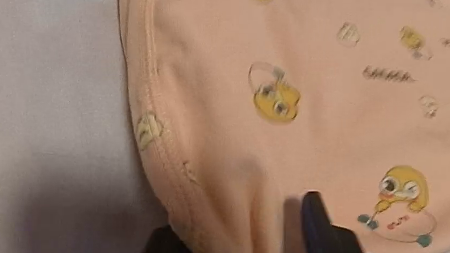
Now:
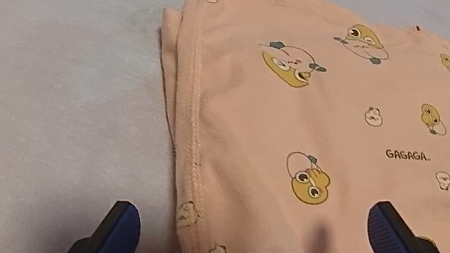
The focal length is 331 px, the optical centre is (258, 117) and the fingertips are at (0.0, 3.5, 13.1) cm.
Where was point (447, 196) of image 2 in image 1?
[433, 124]
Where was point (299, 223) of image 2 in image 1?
[266, 141]
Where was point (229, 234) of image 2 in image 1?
[195, 146]
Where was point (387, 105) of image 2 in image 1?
[363, 24]
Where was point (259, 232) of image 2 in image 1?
[226, 143]
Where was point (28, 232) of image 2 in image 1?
out of view
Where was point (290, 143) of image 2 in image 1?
[255, 55]
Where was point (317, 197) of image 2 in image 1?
[284, 114]
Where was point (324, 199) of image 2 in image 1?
[293, 117]
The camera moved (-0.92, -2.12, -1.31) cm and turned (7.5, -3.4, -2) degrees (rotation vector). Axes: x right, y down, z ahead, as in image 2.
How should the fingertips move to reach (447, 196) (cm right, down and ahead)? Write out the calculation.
Same point in image 1: (433, 124)
Lens distortion: too large to triangulate
Estimated depth ≈ 17.2 cm
Right of the camera ≈ 11.4 cm
Down from the camera ≈ 4.8 cm
Offset = (right, down, depth) − fingertips = (11.4, 4.8, 17.2) − (0.0, 3.5, 13.1) = (11.4, 1.3, 4.1) cm
Is that point where the fingertips would close? no
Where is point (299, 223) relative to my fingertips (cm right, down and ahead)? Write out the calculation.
Same point in image 1: (266, 141)
Lens distortion: too large to triangulate
Estimated depth ≈ 13.4 cm
Right of the camera ≈ 1.8 cm
Down from the camera ≈ 4.5 cm
Offset = (right, down, depth) − fingertips = (1.8, 4.5, 13.4) − (0.0, 3.5, 13.1) = (1.8, 1.0, 0.3) cm
Is that point where the fingertips would close? maybe
